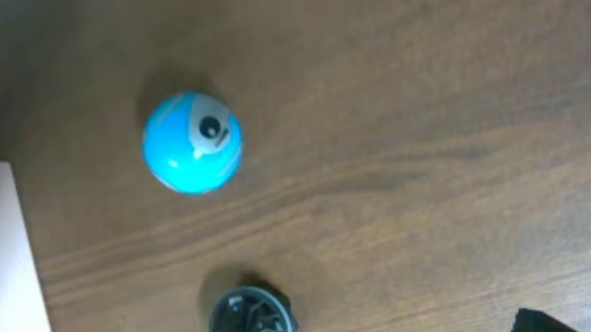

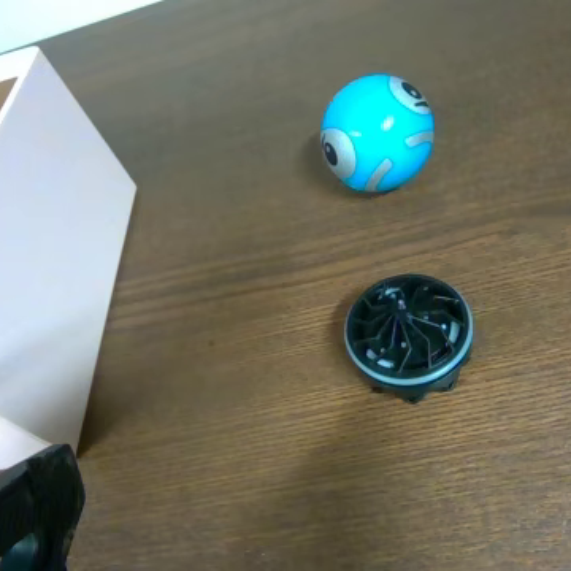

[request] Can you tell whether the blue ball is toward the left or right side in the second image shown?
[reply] right
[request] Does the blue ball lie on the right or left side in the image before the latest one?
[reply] left
